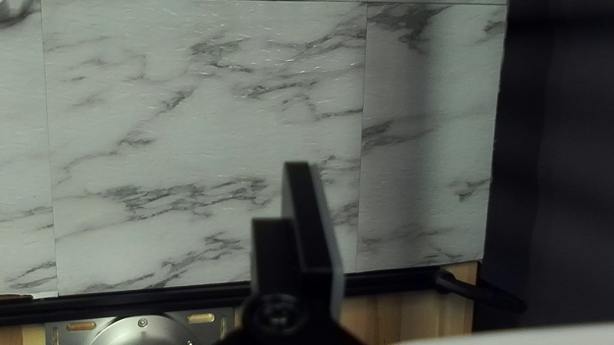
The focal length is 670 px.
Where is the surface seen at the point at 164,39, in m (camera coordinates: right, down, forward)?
(-0.133, -0.124, 0.609)

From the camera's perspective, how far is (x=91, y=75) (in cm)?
59.1

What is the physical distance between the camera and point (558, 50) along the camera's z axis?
829 millimetres

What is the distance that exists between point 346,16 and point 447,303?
34.0cm

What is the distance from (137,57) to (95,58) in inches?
1.53

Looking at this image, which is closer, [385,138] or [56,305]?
[56,305]

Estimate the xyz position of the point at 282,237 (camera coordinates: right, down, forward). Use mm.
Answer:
(-5, 12, 127)

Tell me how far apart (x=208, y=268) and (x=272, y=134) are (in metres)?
0.15

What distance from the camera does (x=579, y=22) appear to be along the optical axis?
79.5cm

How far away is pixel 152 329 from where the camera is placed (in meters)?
0.62

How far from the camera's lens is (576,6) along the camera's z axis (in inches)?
31.33

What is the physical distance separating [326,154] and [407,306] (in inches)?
7.90

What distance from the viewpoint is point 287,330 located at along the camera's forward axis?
0.325ft

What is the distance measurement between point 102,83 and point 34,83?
0.06 metres

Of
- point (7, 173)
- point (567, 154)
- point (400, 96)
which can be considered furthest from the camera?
point (567, 154)

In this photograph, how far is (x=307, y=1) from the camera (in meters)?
0.65

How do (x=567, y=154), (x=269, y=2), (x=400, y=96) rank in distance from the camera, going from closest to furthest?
(x=269, y=2) < (x=400, y=96) < (x=567, y=154)

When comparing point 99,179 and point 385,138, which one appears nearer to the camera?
point 99,179

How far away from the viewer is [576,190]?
0.82m

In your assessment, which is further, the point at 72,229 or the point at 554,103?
the point at 554,103

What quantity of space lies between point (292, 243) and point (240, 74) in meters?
0.54

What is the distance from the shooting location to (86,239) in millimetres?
616

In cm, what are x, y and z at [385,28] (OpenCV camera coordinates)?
(7.7, -14.4, 68.7)
